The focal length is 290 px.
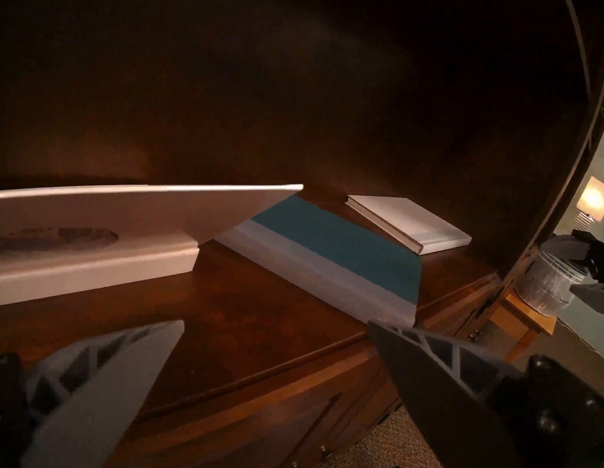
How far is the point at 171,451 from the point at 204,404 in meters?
0.036

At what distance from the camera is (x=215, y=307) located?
9.70 inches

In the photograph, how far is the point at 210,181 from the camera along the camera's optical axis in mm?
413

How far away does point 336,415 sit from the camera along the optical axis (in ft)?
1.158

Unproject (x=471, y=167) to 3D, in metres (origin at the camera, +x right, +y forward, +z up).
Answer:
(0.390, 0.649, 0.153)

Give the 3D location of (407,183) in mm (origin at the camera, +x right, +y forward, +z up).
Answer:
(269, 737, 128)

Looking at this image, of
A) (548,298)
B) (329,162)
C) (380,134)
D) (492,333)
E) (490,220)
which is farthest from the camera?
(492,333)

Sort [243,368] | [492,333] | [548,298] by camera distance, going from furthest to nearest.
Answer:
[492,333] → [548,298] → [243,368]

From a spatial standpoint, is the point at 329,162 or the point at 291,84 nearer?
the point at 291,84

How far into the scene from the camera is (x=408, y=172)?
0.711 meters

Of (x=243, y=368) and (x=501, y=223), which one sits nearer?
(x=243, y=368)

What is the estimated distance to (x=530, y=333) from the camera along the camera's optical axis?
1.184m

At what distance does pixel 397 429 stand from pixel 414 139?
102.5 cm

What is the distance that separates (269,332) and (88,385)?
0.196 metres

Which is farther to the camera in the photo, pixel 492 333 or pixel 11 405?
pixel 492 333

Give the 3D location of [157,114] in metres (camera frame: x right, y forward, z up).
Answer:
(-0.170, 0.319, 0.145)

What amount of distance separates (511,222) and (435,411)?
652 millimetres

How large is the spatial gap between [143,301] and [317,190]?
40.0 cm

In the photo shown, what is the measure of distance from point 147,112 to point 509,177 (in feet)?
2.207

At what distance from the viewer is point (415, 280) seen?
0.348m

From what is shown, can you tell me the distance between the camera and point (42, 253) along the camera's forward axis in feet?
0.572

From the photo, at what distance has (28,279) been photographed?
0.171 metres

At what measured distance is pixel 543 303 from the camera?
119.9 cm
